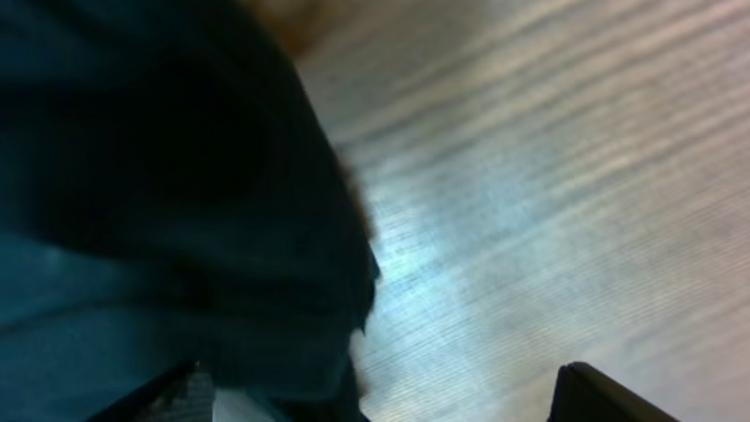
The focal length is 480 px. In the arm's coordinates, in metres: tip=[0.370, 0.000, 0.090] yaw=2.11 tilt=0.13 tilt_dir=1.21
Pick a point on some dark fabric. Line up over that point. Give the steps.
Dark fabric: pixel (144, 242)
Spot straight below the gripper: (362, 174)
Offset right in the image ≈ -0.077 m
Offset up in the image ≈ -0.014 m
Image right, in the arm's axes = (cos(yaw), sin(yaw)) = (cos(2.11), sin(2.11)) = (-0.513, 0.858)
Image up, in the arm's axes = (-sin(yaw), cos(yaw)) = (-0.858, -0.513)
Move = offset right × image right + offset up × image up = -0.077 × (-0.513, 0.858) + (-0.014) × (-0.858, -0.513) = (0.052, -0.059) m
Target = tip + move = (0.370, 0.000) + (0.052, -0.059) = (0.422, -0.059) m
Length of the move = √(0.052² + (-0.059)²) = 0.079 m
Already lined up (within 0.02 m)? 0.079 ≥ 0.02, so no
